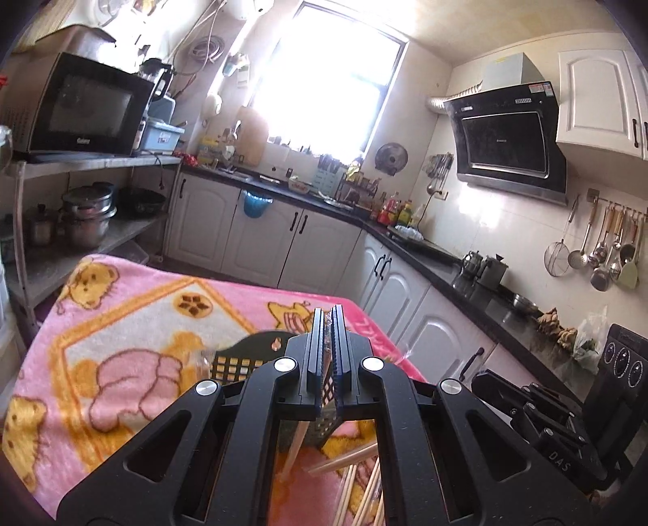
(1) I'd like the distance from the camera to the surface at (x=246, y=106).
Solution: Approximately 1.72 m.
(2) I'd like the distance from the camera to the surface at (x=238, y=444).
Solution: Approximately 0.05 m.
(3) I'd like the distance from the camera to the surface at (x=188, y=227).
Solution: Approximately 1.45 m.
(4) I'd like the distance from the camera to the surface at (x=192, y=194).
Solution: Approximately 1.38 m.
